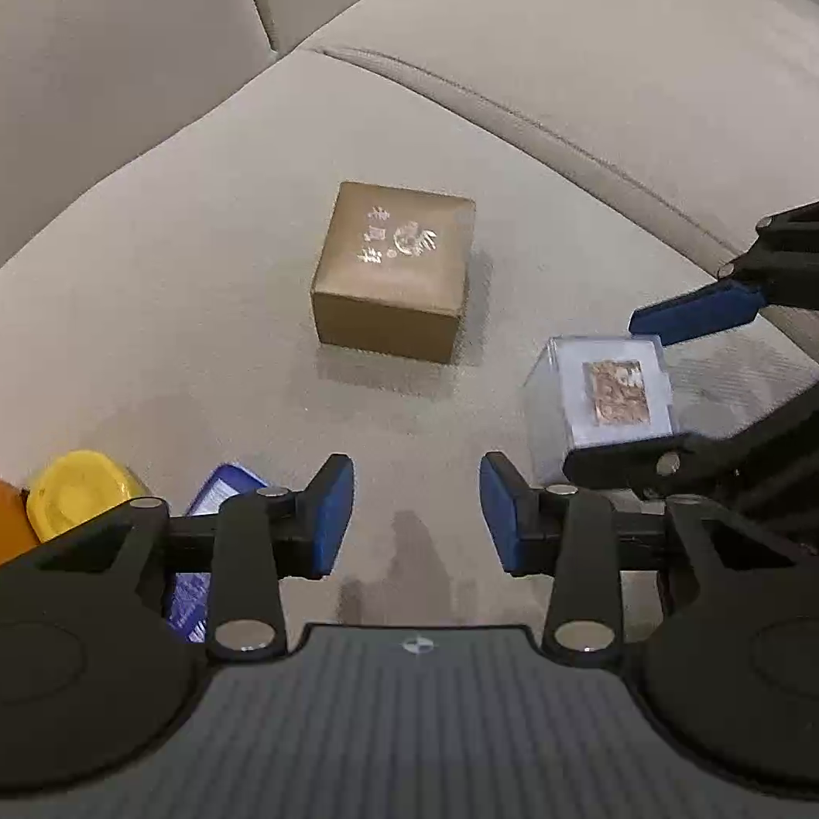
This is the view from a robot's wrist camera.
**Find the yellow tape measure @ 80,498 in the image. Is the gold-brown box @ 394,270 to the right or left of it?**
Right.

**Is the gold-brown box @ 394,270 less than 4 centimetres wide?**
No.

**In the picture, does the path from the yellow tape measure @ 80,498 to the gold-brown box @ 394,270 go down or up?**
Up.

